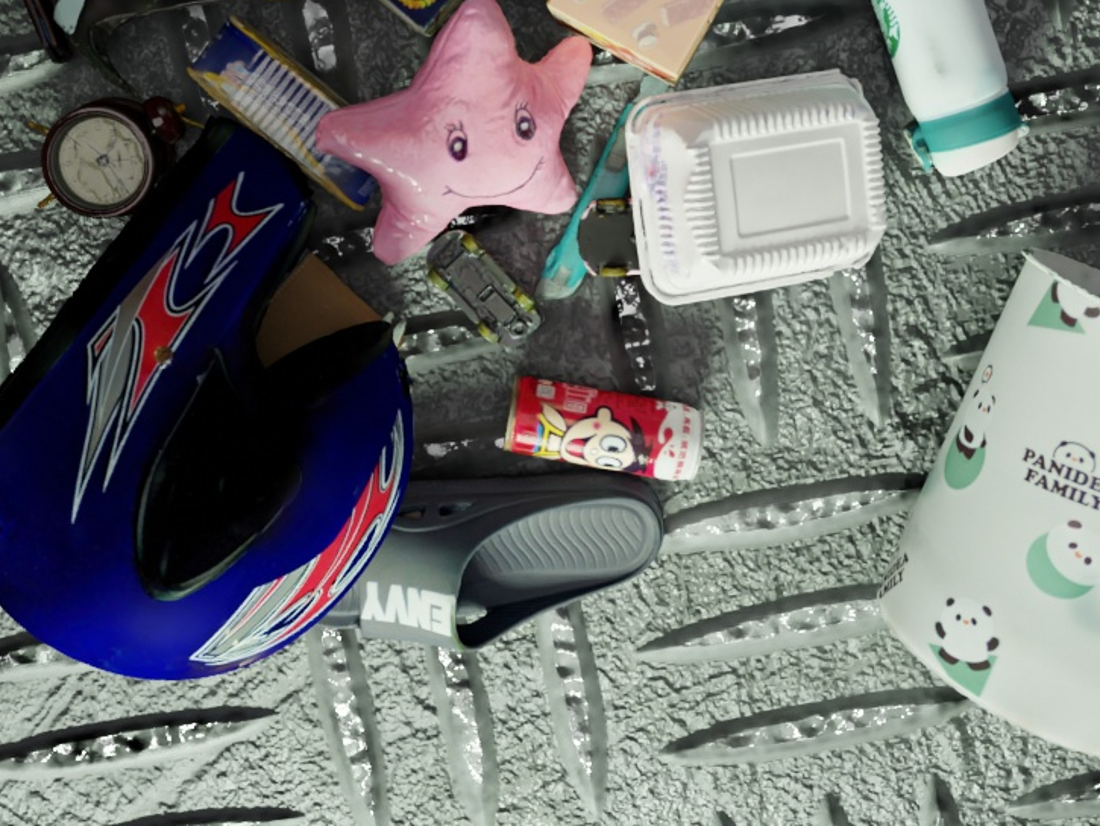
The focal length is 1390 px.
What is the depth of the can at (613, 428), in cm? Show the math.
Endpoints: (509, 412), (701, 446)
Physical size ≈ 13.4 cm
Apparent size = √((701 - 509)² + (446 - 412)²) = 195 px
Depth = focal length · physical size / apparent size = 1390 · 13.4 / 195 = 95.5 cm
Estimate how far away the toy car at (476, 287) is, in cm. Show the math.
Endpoints: (435, 240), (526, 338)
Physical size ≈ 9.2 cm
Apparent size = √((526 - 435)² + (338 - 240)²) = 134 px
Depth = focal length · physical size / apparent size = 1390 · 9.2 / 134 = 95.4 cm
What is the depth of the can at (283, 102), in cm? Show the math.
Endpoints: (203, 48), (377, 187)
Physical size ≈ 14.7 cm
Apparent size = √((377 - 203)² + (187 - 48)²) = 223 px
Depth = focal length · physical size / apparent size = 1390 · 14.7 / 223 = 91.6 cm
